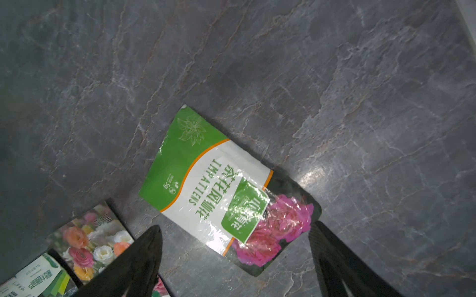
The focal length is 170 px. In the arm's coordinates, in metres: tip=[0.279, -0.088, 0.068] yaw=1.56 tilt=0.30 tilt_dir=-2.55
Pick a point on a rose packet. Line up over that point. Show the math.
Rose packet: pixel (238, 205)
Going straight down, the gripper lands at: (245, 191)
Gap right in the image: about -0.007 m
Gap up in the image: about -0.014 m
Image right, in the arm's axes = (cos(yaw), sin(yaw)) = (cos(1.56), sin(1.56)) = (0.011, 1.000)
Image up, in the arm's axes = (-sin(yaw), cos(yaw)) = (-1.000, 0.011)
Move = gap right * image right + gap up * image up = -0.007 * (0.011, 1.000) + (-0.014) * (-1.000, 0.011) = (0.014, -0.007) m
Goal = tip + move = (0.279, -0.088) + (0.014, -0.007) = (0.293, -0.095) m
Distance to move = sqrt(0.014^2 + (-0.007)^2) = 0.016 m
Lined up to begin with (within 0.02 m)? 0.016 < 0.02, so yes
